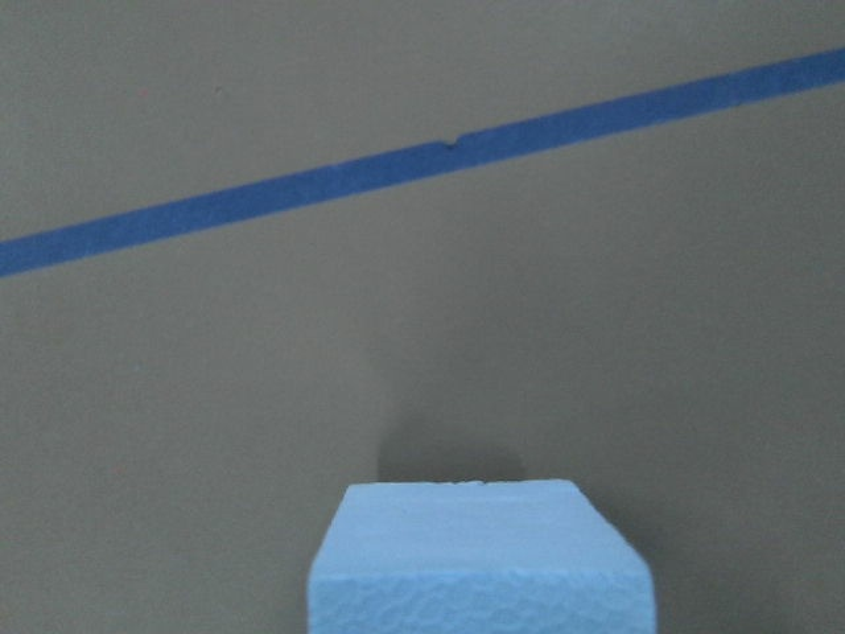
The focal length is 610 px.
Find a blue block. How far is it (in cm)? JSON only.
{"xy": [465, 558], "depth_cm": 10.9}
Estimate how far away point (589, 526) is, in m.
0.124
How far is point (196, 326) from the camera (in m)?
0.170
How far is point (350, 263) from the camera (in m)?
0.171
